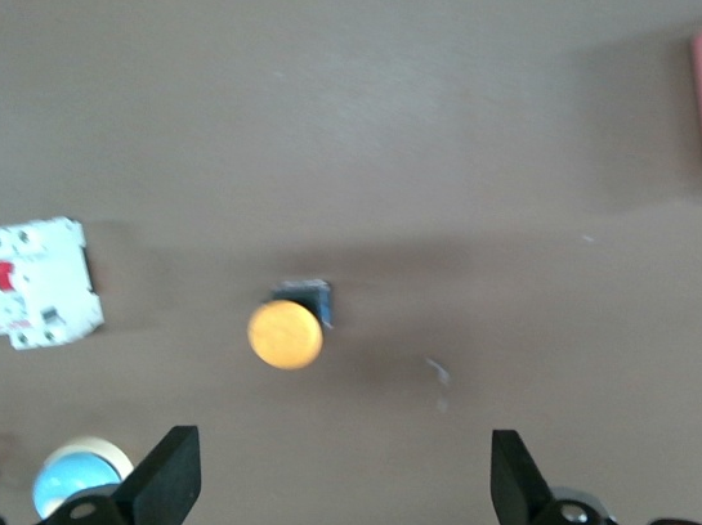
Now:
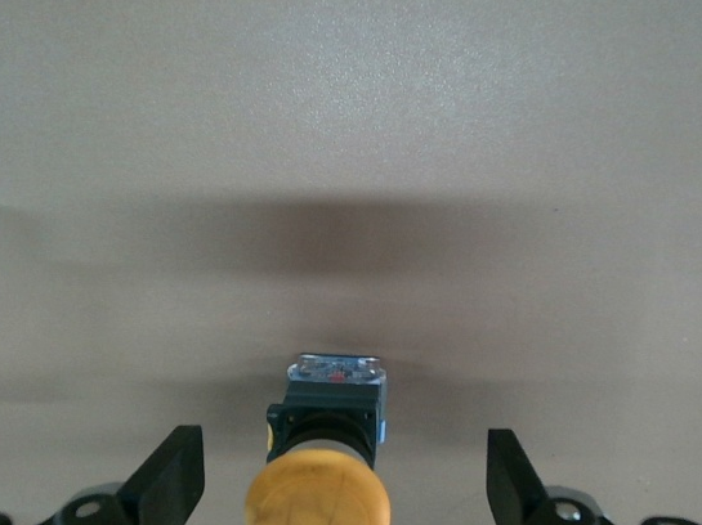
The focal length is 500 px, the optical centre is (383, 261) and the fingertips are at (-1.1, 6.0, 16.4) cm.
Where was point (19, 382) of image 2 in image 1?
[128, 319]
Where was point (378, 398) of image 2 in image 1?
[320, 292]
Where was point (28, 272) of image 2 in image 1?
[128, 255]
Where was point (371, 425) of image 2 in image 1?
[316, 304]
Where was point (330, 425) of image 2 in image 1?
[293, 301]
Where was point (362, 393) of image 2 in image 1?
[312, 291]
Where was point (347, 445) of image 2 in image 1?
[301, 306]
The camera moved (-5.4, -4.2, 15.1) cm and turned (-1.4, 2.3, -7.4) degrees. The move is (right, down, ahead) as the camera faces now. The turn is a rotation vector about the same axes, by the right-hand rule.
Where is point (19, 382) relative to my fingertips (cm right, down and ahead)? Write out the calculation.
In image 1: (128, 319)
Lens distortion: small
With the camera's turn undone = (128, 319) rotated by (1.4, -2.3, 7.4) degrees = (98, 273)
Parallax in y = 273 - 382 = -109 px
Pixels from centre = 273 - 261 = 12 px
Depth = (focal length × move down - pixels from centre × move ahead) / parallax = (500 × (-4.2) - 12 × 15.1) / (-109) = (-2100 - 181.2) / (-109) = -2281.2 / (-109) = 20.9 cm
Right of the camera ≈ -15.4 cm
Down from the camera ≈ 5.1 cm
Offset = (right, down, depth) - fingertips = (-15.4, 5.1, 20.9) - (-1.1, 6.0, 16.4) = (-14.3, -0.9, 4.5) cm
Is that point where the fingertips would close? no
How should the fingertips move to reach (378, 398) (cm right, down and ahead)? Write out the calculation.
In image 1: (320, 292)
Lens distortion: small
With the camera's turn undone = (320, 292) rotated by (1.4, -2.3, 7.4) degrees = (297, 270)
Parallax in y = 270 - 398 = -128 px
Pixels from centre = 270 - 261 = 9 px
Depth = (focal length × move down - pixels from centre × move ahead) / parallax = (500 × (-4.2) - 9 × 15.1) / (-128) = (-2100 - 135.9) / (-128) = -2235.9 / (-128) = 17.5 cm
Right of the camera = (x - centre x) × depth / focal length = (378 - 383) × 17.5 / 500 = -0.2 cm
Down from the camera = (y - centre y) × depth / focal length = (398 - 261) × 17.5 / 500 = 4.8 cm
Offset = (right, down, depth) - fingertips = (-0.2, 4.8, 17.5) - (-1.1, 6.0, 16.4) = (0.9, -1.2, 1.1) cm
Is that point where the fingertips would close? maybe
